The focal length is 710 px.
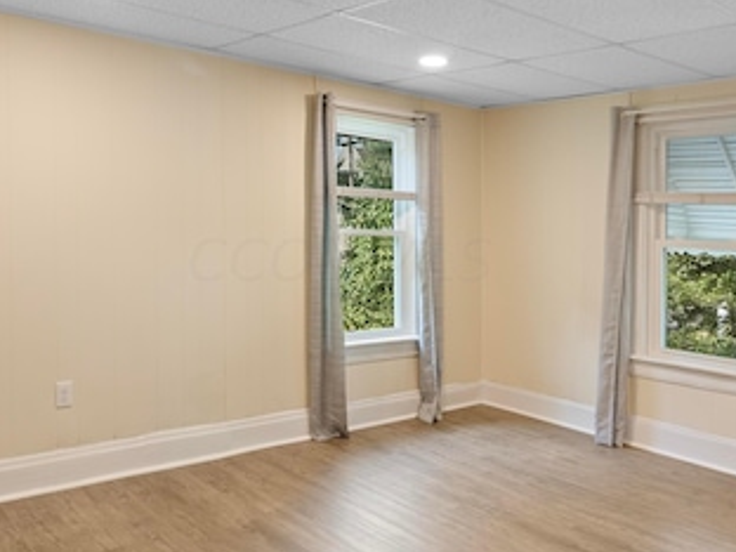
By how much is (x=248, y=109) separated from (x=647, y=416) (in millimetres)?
3213

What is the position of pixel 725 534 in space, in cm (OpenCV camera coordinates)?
(166, 120, 339)

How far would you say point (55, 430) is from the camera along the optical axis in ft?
11.8

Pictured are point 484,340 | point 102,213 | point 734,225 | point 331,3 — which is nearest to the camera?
point 331,3

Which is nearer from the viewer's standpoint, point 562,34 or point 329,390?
point 562,34

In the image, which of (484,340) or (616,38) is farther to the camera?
(484,340)

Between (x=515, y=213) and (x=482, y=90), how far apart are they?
41.0 inches

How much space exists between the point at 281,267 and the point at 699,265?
2682mm

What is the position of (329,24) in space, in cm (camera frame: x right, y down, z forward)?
(-19, -121, 336)

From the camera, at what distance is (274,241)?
444cm

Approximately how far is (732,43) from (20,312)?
3.75m

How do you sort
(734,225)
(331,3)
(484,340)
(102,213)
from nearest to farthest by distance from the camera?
(331,3) → (102,213) → (734,225) → (484,340)

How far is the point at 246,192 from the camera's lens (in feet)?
14.1

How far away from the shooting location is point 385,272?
5.32 metres

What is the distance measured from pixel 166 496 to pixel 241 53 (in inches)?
96.7

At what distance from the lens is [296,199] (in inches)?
178

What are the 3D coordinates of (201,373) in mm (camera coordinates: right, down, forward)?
(-983, 571, 4131)

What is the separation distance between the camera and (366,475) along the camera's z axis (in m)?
4.01

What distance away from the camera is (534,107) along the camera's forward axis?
5.31 m

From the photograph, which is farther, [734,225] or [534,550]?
[734,225]

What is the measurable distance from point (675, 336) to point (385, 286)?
2006 mm

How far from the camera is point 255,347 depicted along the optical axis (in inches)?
172

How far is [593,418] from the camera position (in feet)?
16.4
